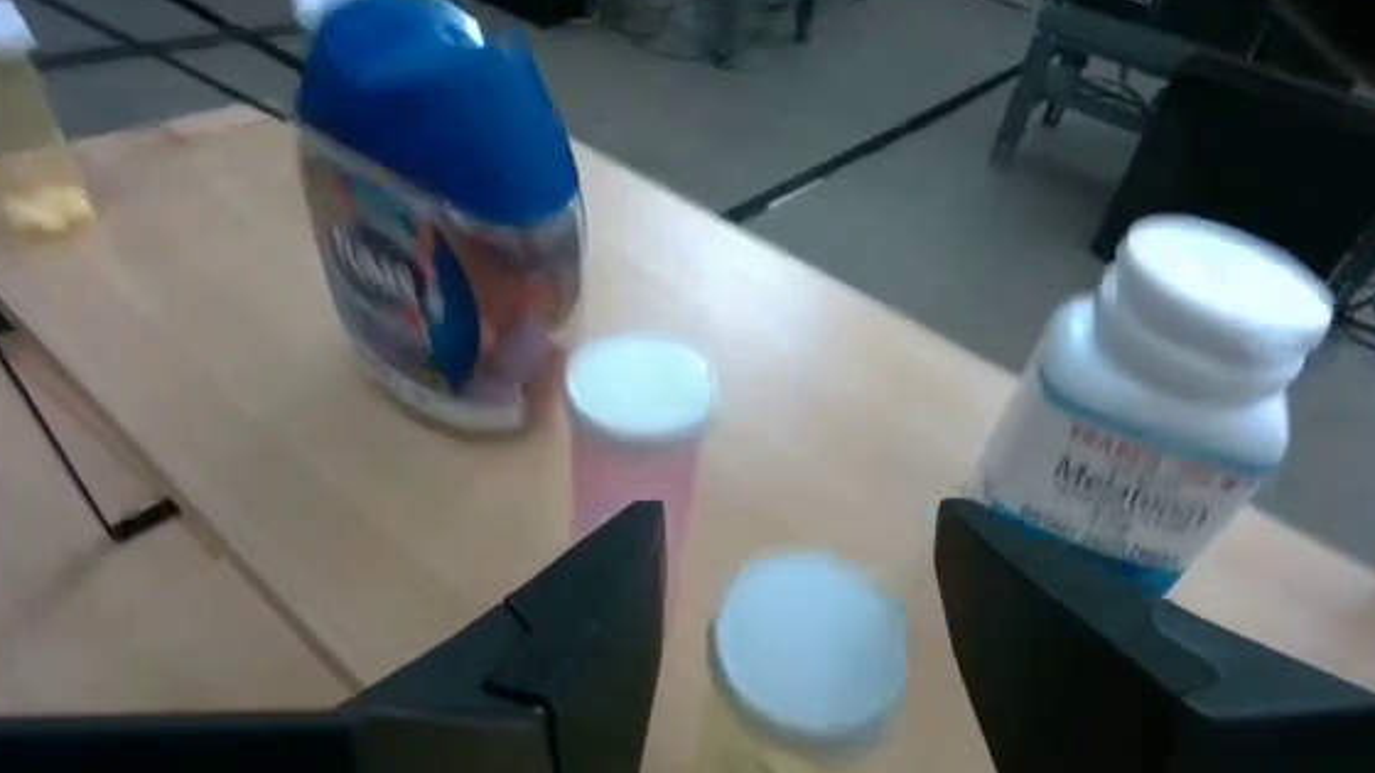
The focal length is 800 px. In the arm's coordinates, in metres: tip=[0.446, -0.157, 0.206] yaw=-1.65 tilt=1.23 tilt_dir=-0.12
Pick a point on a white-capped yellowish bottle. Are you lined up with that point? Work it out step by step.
White-capped yellowish bottle: at (804, 639)
Spot straight below the gripper: (817, 568)
Gap right in the image ≈ -0.002 m
Gap up in the image ≈ -0.011 m
Image right, in the arm's axes = (cos(yaw), sin(yaw)) = (cos(-1.65), sin(-1.65)) = (-0.079, -0.997)
Image up, in the arm's axes = (-sin(yaw), cos(yaw)) = (0.997, -0.079)
Move = gap right * image right + gap up * image up = -0.002 * (-0.079, -0.997) + (-0.011) * (0.997, -0.079) = (-0.011, 0.003) m
Goal = tip + move = (0.446, -0.157) + (-0.011, 0.003) = (0.435, -0.154) m
Distance to move = sqrt((-0.011)^2 + 0.003^2) = 0.011 m
Lined up (within 0.02 m)? 0.011 < 0.02, so yes
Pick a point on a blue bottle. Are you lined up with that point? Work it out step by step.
Blue bottle: at (435, 204)
Spot straight below the gripper: (817, 568)
Gap right in the image ≈ -0.072 m
Gap up in the image ≈ 0.075 m
Image right, in the arm's axes = (cos(yaw), sin(yaw)) = (cos(-1.65), sin(-1.65)) = (-0.079, -0.997)
Image up, in the arm's axes = (-sin(yaw), cos(yaw)) = (0.997, -0.079)
Move = gap right * image right + gap up * image up = -0.072 * (-0.079, -0.997) + 0.075 * (0.997, -0.079) = (0.080, 0.066) m
Goal = tip + move = (0.446, -0.157) + (0.080, 0.066) = (0.526, -0.091) m
Distance to move = sqrt(0.080^2 + 0.066^2) = 0.104 m
Lined up (within 0.02 m)? 0.104 >= 0.02, so no
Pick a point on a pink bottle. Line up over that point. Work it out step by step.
Pink bottle: at (632, 413)
Spot straight below the gripper: (817, 568)
Gap right in the image ≈ -0.028 m
Gap up in the image ≈ 0.028 m
Image right, in the arm's axes = (cos(yaw), sin(yaw)) = (cos(-1.65), sin(-1.65)) = (-0.079, -0.997)
Image up, in the arm's axes = (-sin(yaw), cos(yaw)) = (0.997, -0.079)
Move = gap right * image right + gap up * image up = -0.028 * (-0.079, -0.997) + 0.028 * (0.997, -0.079) = (0.030, 0.026) m
Goal = tip + move = (0.446, -0.157) + (0.030, 0.026) = (0.476, -0.131) m
Distance to move = sqrt(0.030^2 + 0.026^2) = 0.040 m
Lined up before moving (within 0.02 m)? 0.040 >= 0.02, so no
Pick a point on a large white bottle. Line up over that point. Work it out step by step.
Large white bottle: at (1155, 425)
Spot straight below the gripper: (817, 568)
Gap right in the image ≈ 0.072 m
Gap up in the image ≈ 0.046 m
Image right, in the arm's axes = (cos(yaw), sin(yaw)) = (cos(-1.65), sin(-1.65)) = (-0.079, -0.997)
Image up, in the arm's axes = (-sin(yaw), cos(yaw)) = (0.997, -0.079)
Move = gap right * image right + gap up * image up = 0.072 * (-0.079, -0.997) + 0.046 * (0.997, -0.079) = (0.040, -0.075) m
Goal = tip + move = (0.446, -0.157) + (0.040, -0.075) = (0.486, -0.232) m
Distance to move = sqrt(0.040^2 + (-0.075)^2) = 0.085 m
Lined up before moving (within 0.02 m)? 0.085 >= 0.02, so no
